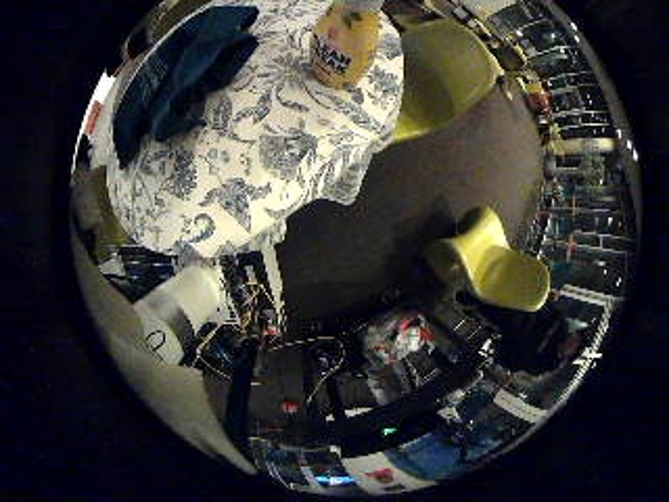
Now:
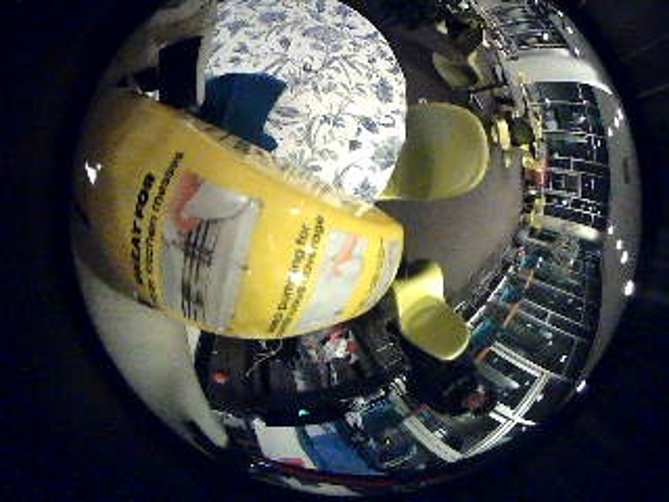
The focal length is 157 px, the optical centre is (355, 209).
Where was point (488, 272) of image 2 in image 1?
[534, 214]
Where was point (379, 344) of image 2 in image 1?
[456, 320]
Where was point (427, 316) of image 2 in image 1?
[500, 268]
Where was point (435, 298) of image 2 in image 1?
[501, 246]
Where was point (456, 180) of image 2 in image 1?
[472, 87]
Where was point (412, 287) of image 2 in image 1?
[474, 242]
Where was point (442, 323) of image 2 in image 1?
[517, 270]
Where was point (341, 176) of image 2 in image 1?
hidden
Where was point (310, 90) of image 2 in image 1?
[286, 21]
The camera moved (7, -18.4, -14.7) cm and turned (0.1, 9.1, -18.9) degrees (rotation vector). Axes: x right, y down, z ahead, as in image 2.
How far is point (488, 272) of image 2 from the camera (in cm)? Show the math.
In image 1: (534, 214)
Lens distortion: too large to triangulate
Estimated depth ≈ 248.1 cm
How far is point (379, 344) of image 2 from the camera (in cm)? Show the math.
In image 1: (456, 320)
Lens distortion: too large to triangulate
Estimated depth ≈ 141.1 cm
